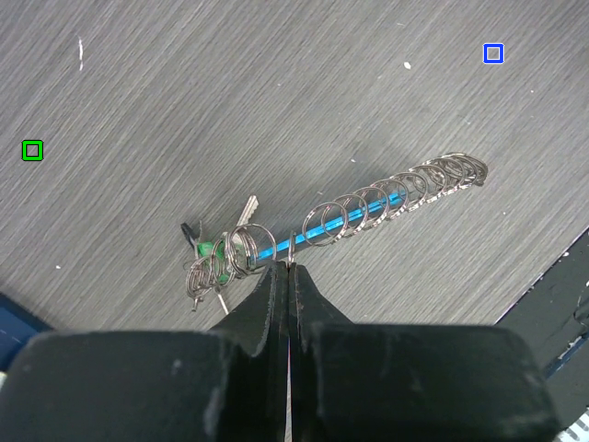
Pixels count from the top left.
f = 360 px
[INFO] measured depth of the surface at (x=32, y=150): 0.27 metres
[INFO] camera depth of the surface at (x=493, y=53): 0.27 metres
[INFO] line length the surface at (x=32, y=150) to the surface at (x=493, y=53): 0.35 metres
